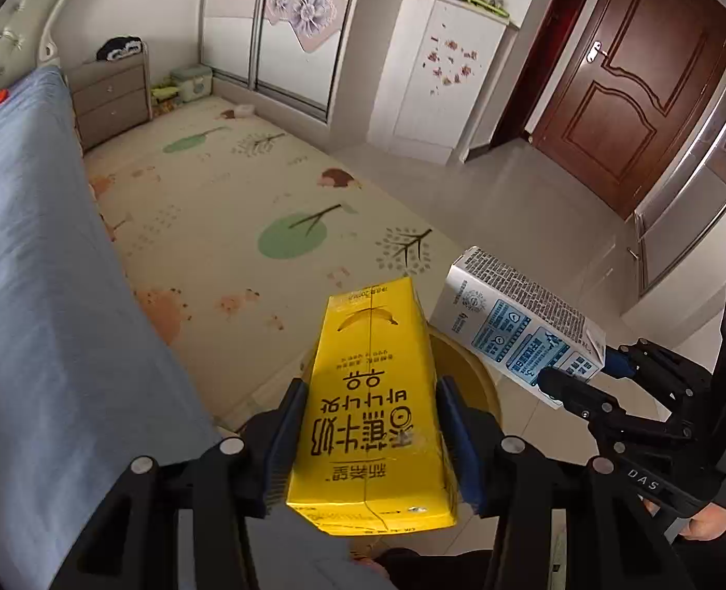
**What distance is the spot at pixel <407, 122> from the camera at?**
Looking through the camera, the spot at pixel <407, 122> is about 115.9 cm away.

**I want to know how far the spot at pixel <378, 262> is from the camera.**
The distance between the lens and the spot at pixel <378, 262> is 87.9 cm.

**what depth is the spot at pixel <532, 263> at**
The distance from the camera to the spot at pixel <532, 263> is 107.5 cm.

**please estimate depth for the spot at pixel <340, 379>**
From the viewpoint of this photo, the spot at pixel <340, 379> is 11.6 cm away.

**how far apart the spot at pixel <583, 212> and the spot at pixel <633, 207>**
Between the spot at pixel <583, 212> and the spot at pixel <633, 207>, the distance is 62.5 cm.

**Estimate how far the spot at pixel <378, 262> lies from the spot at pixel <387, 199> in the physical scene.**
The distance from the spot at pixel <387, 199> to the spot at pixel <378, 262> is 30.7 cm.

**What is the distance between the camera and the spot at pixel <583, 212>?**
The spot at pixel <583, 212> sits 149.9 cm from the camera.

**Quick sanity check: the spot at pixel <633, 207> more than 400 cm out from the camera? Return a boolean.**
False

